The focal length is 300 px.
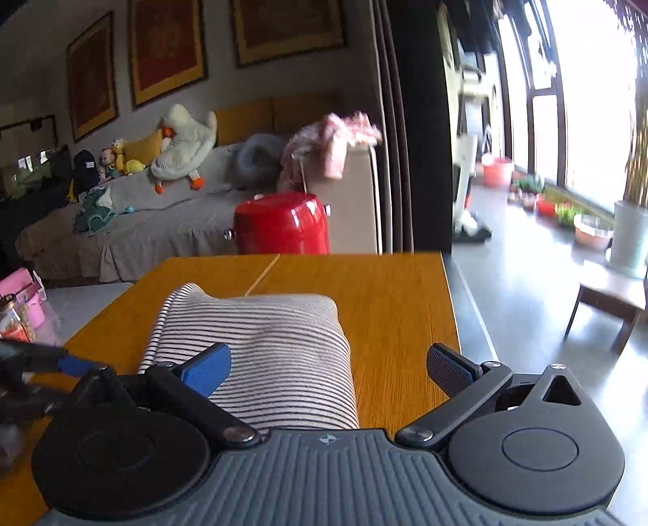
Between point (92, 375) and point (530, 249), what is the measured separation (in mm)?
2011

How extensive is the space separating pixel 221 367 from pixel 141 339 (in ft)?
0.962

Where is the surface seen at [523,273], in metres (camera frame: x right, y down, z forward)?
(1.027, -0.007, 1.346)

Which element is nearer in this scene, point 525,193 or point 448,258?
point 448,258

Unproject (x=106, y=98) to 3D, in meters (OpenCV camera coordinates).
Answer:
(-1.806, -1.441, 1.645)

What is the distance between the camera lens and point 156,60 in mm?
1499

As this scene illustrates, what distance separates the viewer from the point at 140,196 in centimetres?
172.5

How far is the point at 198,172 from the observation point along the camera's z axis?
5.274 ft

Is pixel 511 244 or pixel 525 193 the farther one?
pixel 525 193

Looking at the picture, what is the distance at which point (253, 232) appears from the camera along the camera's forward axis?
2.351ft

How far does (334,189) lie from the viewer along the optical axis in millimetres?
942

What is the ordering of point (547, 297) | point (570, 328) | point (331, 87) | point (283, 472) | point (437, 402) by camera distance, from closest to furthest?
point (283, 472) → point (437, 402) → point (570, 328) → point (547, 297) → point (331, 87)

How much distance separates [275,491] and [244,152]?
63.69 inches

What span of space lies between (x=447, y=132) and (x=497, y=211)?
1.301 meters

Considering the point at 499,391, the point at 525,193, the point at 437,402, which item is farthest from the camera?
the point at 525,193

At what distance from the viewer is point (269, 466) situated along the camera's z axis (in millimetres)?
47

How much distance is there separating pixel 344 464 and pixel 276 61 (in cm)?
195.0

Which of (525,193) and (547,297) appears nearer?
(547,297)

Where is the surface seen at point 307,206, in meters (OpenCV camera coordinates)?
(-0.050, -0.171, 0.740)

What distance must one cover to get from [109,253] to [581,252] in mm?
2745

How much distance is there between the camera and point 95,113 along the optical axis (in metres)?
1.707

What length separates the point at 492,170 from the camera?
2.938 meters

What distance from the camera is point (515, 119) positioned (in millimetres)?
2841
